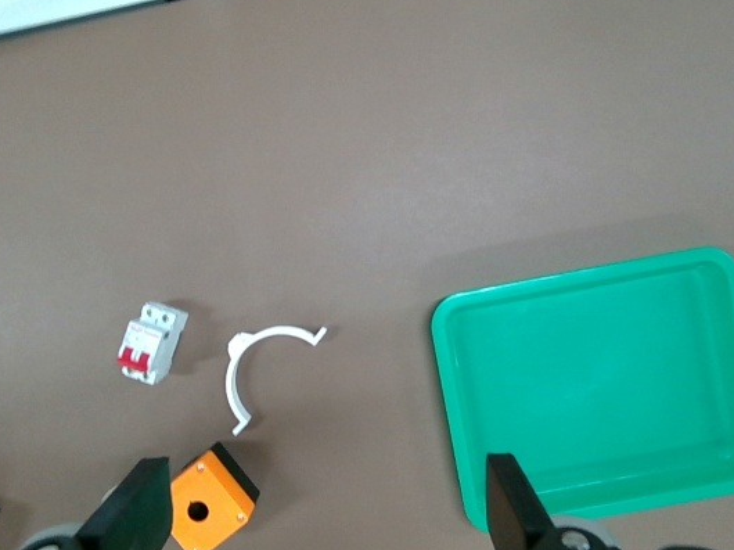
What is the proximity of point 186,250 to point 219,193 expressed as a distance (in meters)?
0.073

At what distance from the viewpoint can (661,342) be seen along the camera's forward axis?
1.939ft

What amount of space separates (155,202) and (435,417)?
0.393 m

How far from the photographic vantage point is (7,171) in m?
0.595

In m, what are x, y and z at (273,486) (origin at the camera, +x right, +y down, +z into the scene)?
(-0.105, 0.238, 0.602)

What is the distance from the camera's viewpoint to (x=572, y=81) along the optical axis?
585mm

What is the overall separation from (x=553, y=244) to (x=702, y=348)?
0.203 meters

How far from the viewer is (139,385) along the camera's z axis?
0.600 m

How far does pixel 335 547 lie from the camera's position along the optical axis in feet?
1.977

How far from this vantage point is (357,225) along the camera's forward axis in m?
0.593

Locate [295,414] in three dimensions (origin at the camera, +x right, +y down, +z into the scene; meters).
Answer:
(-0.079, 0.156, 0.599)

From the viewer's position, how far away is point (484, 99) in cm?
58.7

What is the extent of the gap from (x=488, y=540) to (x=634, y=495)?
16.7cm

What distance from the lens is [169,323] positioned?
1.823 feet

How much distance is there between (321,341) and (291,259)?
0.097 m

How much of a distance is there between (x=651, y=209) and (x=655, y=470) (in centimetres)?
28.9

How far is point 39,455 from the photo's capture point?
60.4cm

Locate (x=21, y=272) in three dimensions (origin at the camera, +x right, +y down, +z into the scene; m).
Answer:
(-0.390, -0.003, 0.598)
